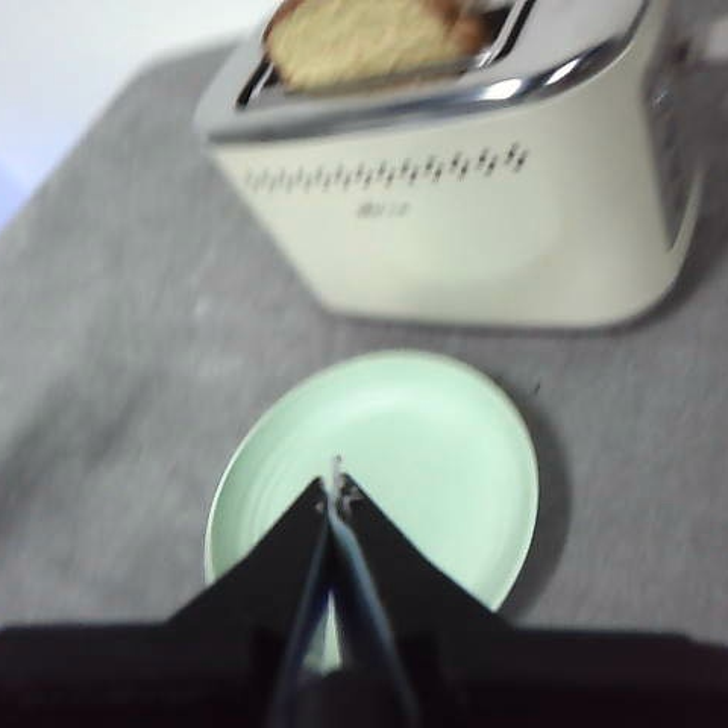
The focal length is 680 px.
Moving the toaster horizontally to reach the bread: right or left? left
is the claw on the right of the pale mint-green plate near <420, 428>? No
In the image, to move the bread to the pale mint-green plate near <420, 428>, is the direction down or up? down
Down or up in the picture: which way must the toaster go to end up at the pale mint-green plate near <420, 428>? down
